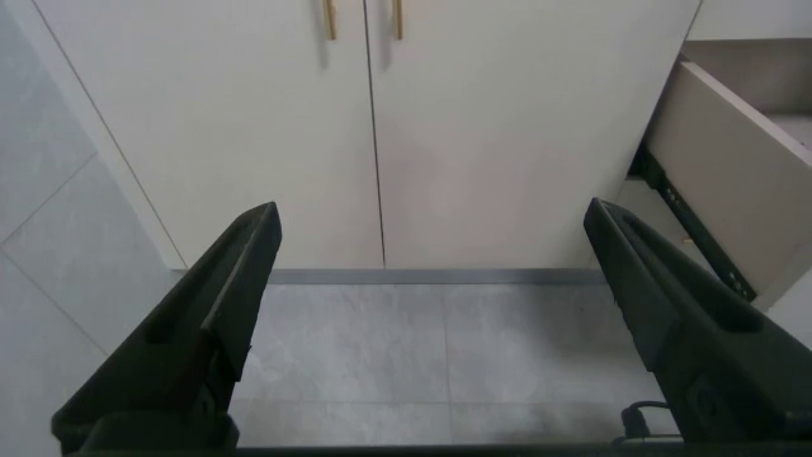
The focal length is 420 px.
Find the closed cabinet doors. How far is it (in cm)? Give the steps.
Position in the image: (381, 127)
Edge pixels: (376, 133), (642, 133)
Span in the image = 642 - 376 = 266 px
Physical span ≈ 40.2 cm
Depth = focal length * physical span / span in the image = 420 * 40.2 / 266 = 63.5 cm
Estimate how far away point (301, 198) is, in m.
0.715
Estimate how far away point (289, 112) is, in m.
0.595
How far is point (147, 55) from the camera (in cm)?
53.3
